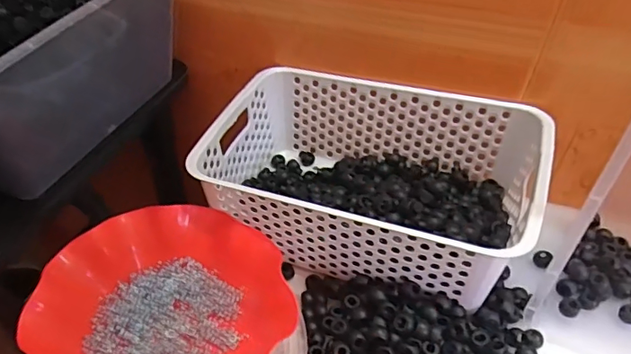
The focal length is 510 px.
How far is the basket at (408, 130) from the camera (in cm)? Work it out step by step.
Edge pixels: (185, 158), (542, 229)
Actual span ≈ 37.0 cm
Apparent span = √((542 − 185)² + (229 − 158)²) = 364 px
Depth = focal length × actual span ÷ apparent span = 510 × 37.0 ÷ 364 = 51.8 cm
